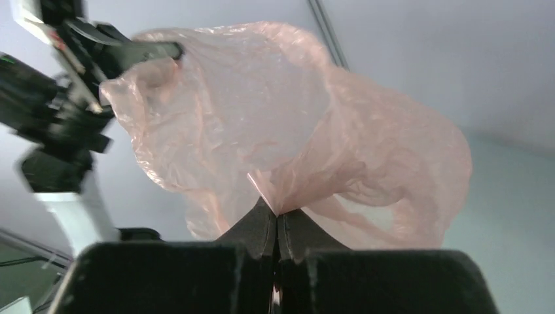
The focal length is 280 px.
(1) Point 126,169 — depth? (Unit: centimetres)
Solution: Approximately 76.0 centimetres.
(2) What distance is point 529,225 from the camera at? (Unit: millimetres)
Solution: Approximately 579 millimetres.
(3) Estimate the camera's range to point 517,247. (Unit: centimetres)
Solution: Approximately 56.5 centimetres.
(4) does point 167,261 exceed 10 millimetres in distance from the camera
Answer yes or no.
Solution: Yes.
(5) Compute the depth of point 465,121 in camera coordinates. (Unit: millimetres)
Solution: Approximately 782 millimetres.
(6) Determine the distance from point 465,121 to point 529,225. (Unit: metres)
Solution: Approximately 0.316 metres.
